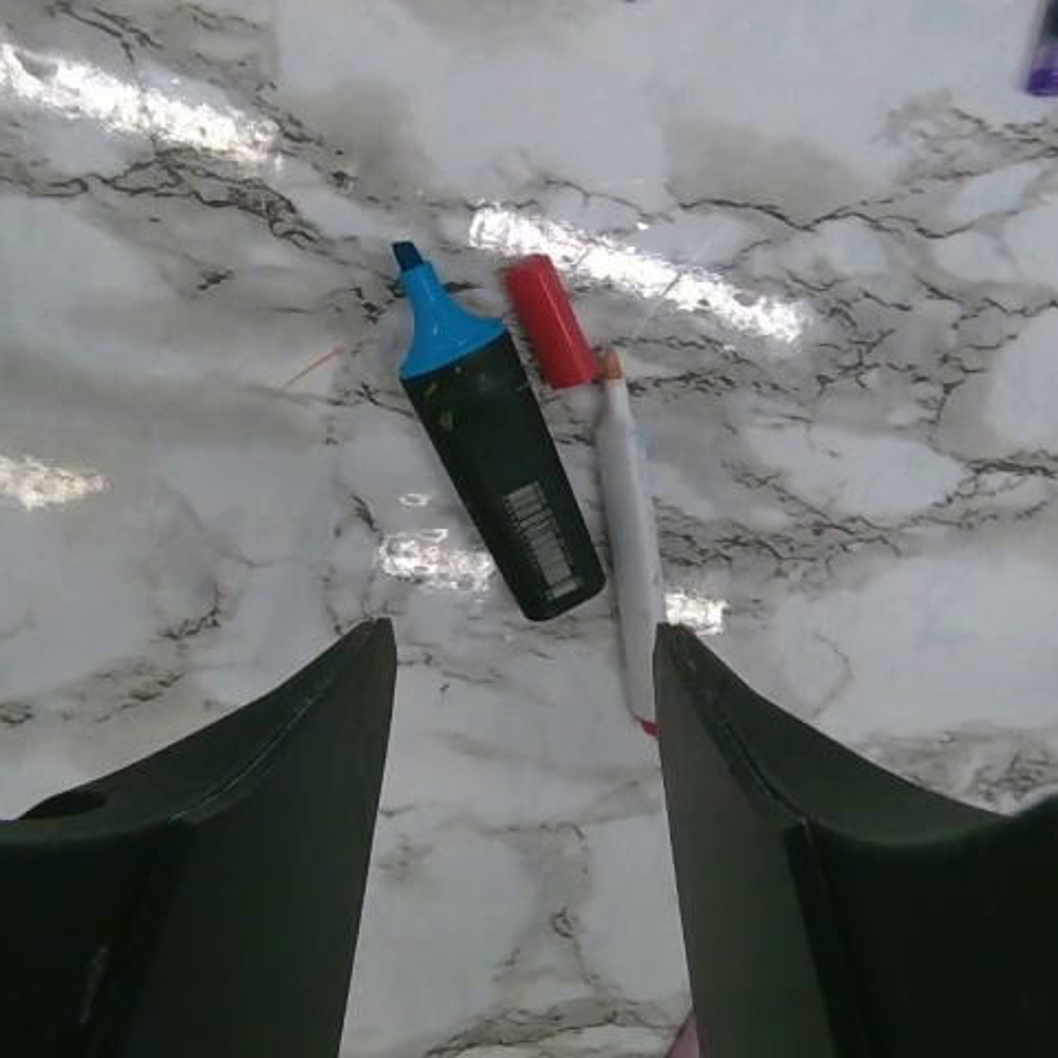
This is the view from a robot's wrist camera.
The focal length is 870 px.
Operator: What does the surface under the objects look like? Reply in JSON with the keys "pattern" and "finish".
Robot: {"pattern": "marble", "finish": "shiny"}
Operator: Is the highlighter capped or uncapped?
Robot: The highlighter is uncapped, with its tip exposed.
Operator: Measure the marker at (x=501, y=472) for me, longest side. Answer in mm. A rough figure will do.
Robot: 98 millimeters.
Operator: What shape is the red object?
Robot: It is roughly a cylinder.
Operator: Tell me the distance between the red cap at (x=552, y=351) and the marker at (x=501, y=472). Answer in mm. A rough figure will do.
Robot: 32 millimeters.
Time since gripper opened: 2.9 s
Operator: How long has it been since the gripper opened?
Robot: It has been 2.9 s since the gripper opened.
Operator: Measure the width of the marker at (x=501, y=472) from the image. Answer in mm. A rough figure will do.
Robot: 27 millimeters.
